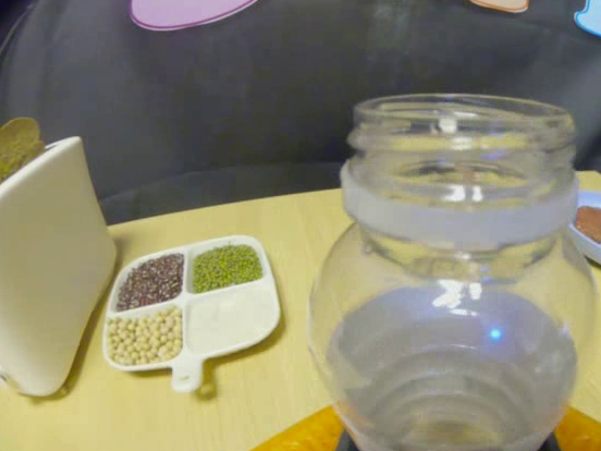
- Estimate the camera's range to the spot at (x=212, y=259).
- 31.6 centimeters
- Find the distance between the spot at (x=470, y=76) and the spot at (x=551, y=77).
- 18.1 centimeters
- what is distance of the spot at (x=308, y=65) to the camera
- 48.8 centimeters
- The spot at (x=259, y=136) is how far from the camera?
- 53.8 centimeters
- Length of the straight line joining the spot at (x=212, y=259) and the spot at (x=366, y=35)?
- 41.7 centimeters
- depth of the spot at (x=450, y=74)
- 50.2 centimeters
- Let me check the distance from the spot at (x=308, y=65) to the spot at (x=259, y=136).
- 13.9 centimeters
